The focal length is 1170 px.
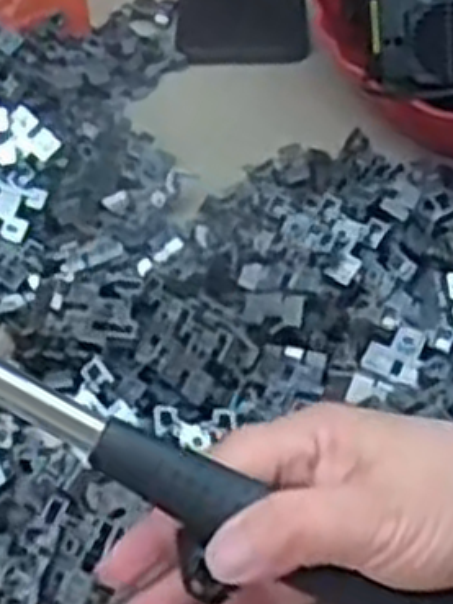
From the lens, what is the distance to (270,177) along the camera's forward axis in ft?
1.91

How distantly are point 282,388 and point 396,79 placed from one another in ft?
0.60

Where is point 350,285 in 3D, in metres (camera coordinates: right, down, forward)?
(0.053, -0.007, 0.505)

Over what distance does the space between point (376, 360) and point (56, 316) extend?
0.439 feet

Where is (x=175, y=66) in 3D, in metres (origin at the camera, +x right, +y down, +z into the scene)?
(-0.030, -0.137, 0.673)

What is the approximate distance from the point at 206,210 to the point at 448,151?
0.427 ft

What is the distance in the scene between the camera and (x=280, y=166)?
0.58 meters

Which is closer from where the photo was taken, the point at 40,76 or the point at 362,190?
the point at 362,190

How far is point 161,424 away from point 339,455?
0.295 feet

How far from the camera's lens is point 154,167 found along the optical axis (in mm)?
598

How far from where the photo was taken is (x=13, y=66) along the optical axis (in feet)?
1.96

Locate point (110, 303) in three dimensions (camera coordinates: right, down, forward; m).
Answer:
(-0.049, 0.000, 0.500)

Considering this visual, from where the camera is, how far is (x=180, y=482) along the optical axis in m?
0.38

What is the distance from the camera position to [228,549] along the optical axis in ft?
1.22

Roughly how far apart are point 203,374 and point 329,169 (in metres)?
0.16

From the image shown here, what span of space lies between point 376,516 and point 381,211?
0.18 m

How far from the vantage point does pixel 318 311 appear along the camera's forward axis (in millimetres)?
496

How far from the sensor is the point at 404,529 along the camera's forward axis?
0.37m

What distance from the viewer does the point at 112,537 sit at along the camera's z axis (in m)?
0.41
